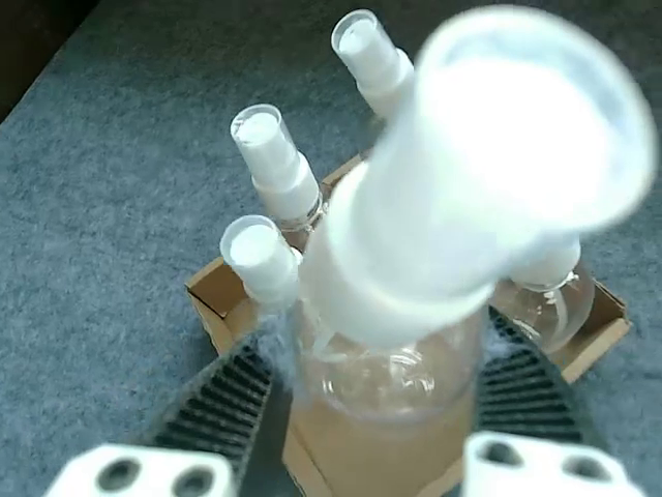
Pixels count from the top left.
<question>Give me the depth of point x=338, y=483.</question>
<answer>22.5 cm</answer>
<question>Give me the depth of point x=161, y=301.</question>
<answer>29.6 cm</answer>
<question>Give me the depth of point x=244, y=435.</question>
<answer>8.8 cm</answer>
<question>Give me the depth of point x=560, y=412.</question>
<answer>8.6 cm</answer>
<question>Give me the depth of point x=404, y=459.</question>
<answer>22.4 cm</answer>
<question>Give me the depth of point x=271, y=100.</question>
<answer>35.8 cm</answer>
